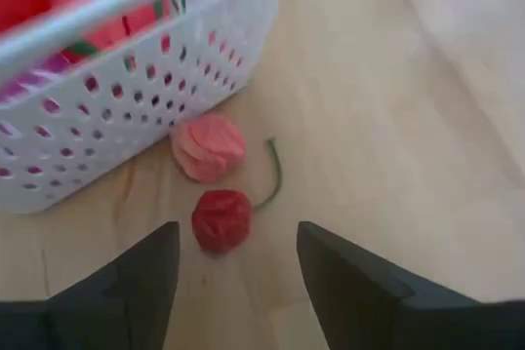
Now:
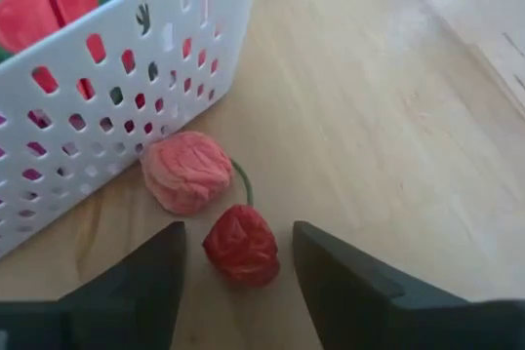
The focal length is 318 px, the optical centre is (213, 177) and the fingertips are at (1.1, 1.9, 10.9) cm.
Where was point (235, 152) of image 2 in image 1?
[249, 133]
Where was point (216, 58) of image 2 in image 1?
[241, 57]
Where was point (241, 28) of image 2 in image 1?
[264, 35]
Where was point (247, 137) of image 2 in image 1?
[259, 123]
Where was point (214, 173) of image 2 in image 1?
[232, 148]
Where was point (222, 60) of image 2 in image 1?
[246, 60]
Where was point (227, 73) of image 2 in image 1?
[248, 70]
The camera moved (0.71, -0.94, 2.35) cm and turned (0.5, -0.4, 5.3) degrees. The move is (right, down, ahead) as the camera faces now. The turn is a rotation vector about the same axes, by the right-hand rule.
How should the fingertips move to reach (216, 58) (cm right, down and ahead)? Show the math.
In image 1: (241, 57)
Lens distortion: small
With the camera's turn undone = (241, 57) rotated by (-0.5, 0.4, -5.3) degrees = (232, 58)
Parallax in x = 232 - 216 = 16 px
Pixels from centre = 232 - 213 = 19 px
Depth = (focal length × move right - pixels from centre × move ahead) / parallax = (318 × 0.71 - 19 × 2.35) / 16 = (225.78 - 44.65) / 16 = 181.13 / 16 = 11.3 cm
Right of the camera = (x - centre x) × depth / focal length = (216 - 213) × 11.3 / 318 = 0.1 cm
Down from the camera = (y - centre y) × depth / focal length = (58 - 177) × 11.3 / 318 = -4.2 cm
From the fingertips = (right, down, depth) - fingertips = (0.1, -4.2, 11.3) - (1.1, 1.9, 10.9) = (-1.0, -6.1, 0.4) cm
Would the fingertips close on that exact spot? no
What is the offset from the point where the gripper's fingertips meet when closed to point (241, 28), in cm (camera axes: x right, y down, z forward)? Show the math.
In image 1: (264, 35)
Lens distortion: small
With the camera's turn undone = (264, 35) rotated by (-0.5, 0.4, -5.3) degrees = (253, 34)
Parallax in x = 253 - 241 = 12 px
Pixels from centre = 253 - 213 = 40 px
Depth = (focal length × move right - pixels from centre × move ahead) / parallax = (318 × 0.71 - 40 × 2.35) / 12 = (225.78 - 94) / 12 = 131.78 / 12 = 11.0 cm
Right of the camera = (x - centre x) × depth / focal length = (241 - 213) × 11.0 / 318 = 1.0 cm
Down from the camera = (y - centre y) × depth / focal length = (28 - 177) × 11.0 / 318 = -5.2 cm
From the fingertips = (right, down, depth) - fingertips = (1.0, -5.2, 11.0) - (1.1, 1.9, 10.9) = (-0.1, -7.1, 0.1) cm
Would the fingertips close on that exact spot? no
